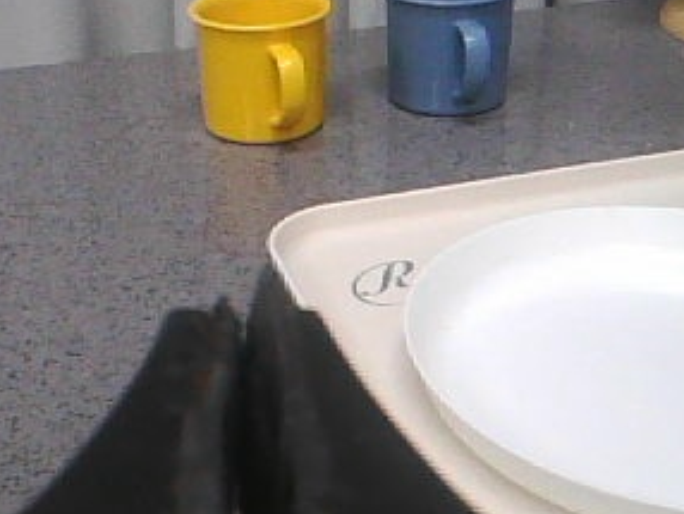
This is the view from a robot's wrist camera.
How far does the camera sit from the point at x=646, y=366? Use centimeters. ~43.4 cm
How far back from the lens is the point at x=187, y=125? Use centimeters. ~65.9 cm
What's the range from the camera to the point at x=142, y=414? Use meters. ~0.096 m
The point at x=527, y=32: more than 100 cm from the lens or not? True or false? false
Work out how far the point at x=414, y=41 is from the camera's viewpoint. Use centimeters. ~65.1 cm
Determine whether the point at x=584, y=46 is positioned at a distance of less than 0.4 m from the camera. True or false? false
